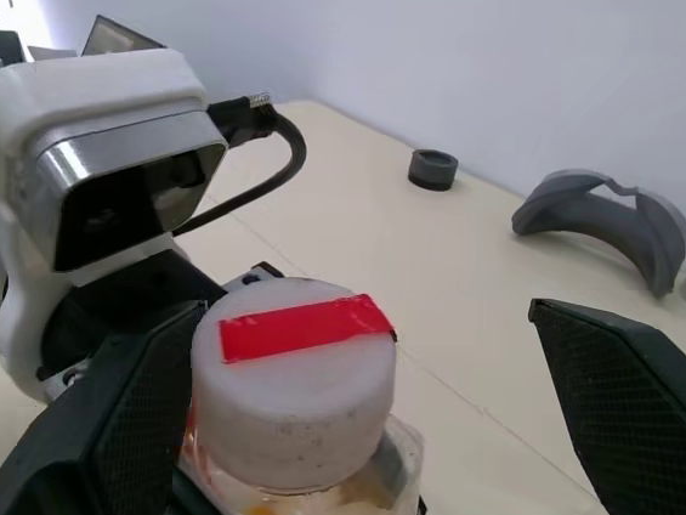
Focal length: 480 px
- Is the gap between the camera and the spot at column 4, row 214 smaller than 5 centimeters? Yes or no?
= No
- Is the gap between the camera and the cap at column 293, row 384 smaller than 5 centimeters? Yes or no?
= No
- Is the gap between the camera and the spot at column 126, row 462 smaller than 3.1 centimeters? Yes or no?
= No
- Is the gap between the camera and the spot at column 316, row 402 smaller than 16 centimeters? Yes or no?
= Yes
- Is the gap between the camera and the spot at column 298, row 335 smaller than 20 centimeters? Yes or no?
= Yes
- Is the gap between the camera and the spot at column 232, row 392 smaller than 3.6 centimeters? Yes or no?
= No
